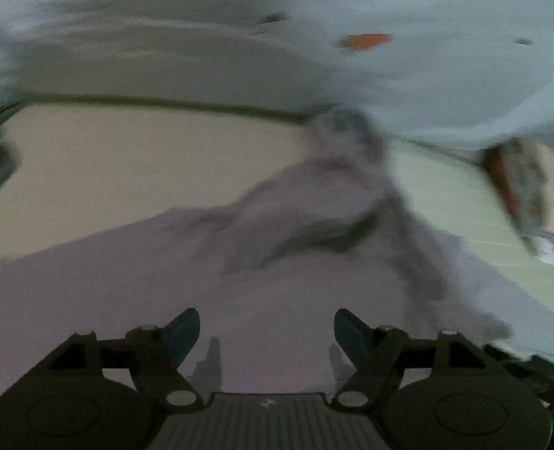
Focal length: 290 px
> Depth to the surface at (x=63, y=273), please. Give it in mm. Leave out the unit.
205
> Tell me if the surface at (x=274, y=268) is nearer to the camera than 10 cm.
no
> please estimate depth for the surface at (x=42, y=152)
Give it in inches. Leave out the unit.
11.2
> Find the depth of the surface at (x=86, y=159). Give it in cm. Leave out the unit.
29.8
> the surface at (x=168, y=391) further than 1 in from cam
yes
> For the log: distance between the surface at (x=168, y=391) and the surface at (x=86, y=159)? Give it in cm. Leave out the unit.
34.2
